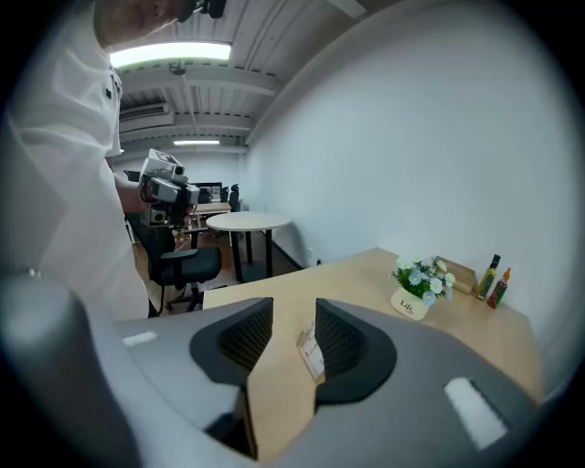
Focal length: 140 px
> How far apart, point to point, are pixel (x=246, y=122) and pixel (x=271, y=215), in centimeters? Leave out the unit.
359.8
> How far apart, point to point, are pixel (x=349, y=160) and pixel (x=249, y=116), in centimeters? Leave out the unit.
407.5
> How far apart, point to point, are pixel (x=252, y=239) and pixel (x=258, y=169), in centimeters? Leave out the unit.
180.5
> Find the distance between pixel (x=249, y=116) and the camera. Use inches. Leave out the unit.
130.6
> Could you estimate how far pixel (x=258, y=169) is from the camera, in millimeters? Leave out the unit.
3320
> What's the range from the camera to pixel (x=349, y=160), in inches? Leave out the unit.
39.5
